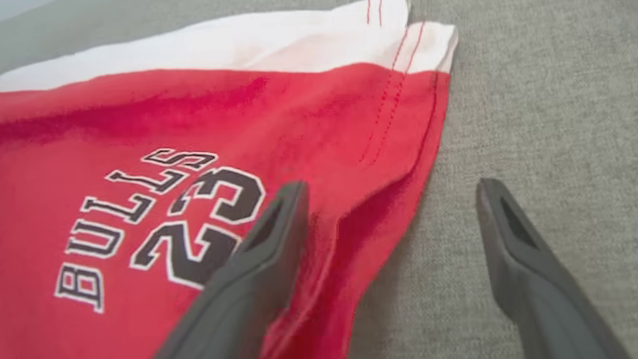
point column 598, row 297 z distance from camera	0.096 meters
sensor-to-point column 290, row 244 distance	0.098 meters
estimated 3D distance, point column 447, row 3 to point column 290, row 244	0.137 meters
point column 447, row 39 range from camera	0.158 meters
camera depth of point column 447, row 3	0.178 meters
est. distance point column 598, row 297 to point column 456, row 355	0.040 meters
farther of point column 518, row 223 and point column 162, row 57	Point column 162, row 57
